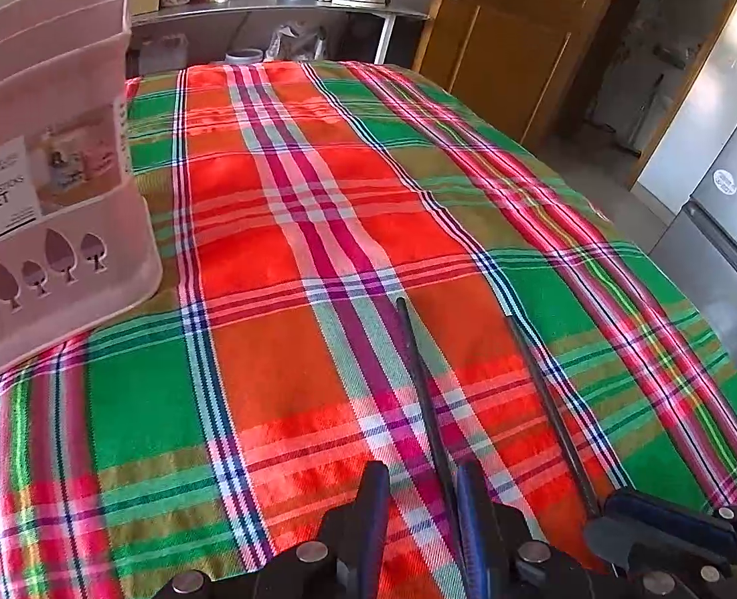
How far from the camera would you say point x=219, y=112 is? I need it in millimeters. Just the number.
302

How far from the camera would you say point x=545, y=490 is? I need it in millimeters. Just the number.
126

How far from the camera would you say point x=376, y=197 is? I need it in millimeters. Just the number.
231

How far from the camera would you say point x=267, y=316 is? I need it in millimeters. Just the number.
161

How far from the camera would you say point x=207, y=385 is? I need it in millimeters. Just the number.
136

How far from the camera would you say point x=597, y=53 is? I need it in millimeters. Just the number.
2309

